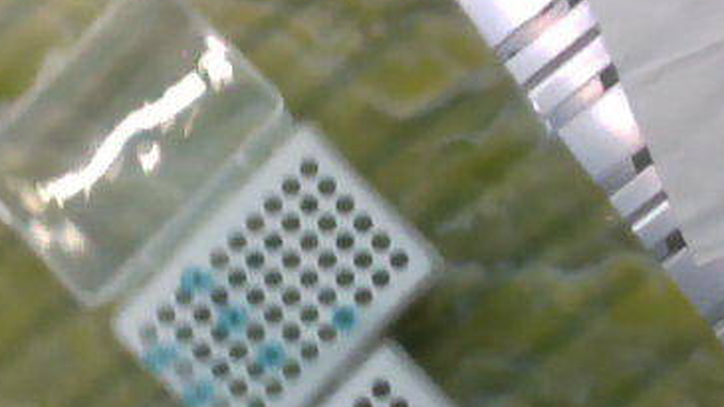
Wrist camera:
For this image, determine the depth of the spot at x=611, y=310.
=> About 41.9cm from the camera.
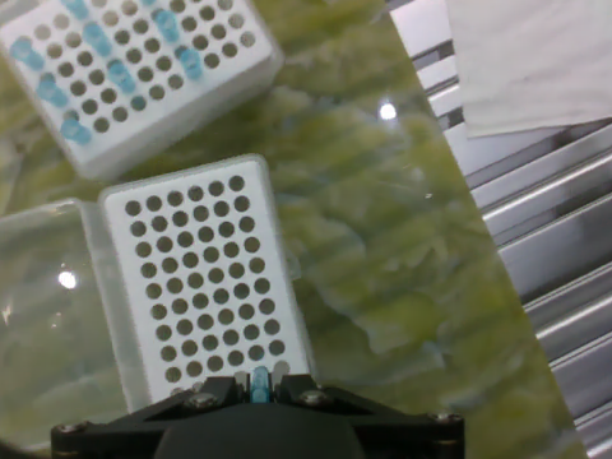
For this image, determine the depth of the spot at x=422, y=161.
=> About 35.1cm from the camera.
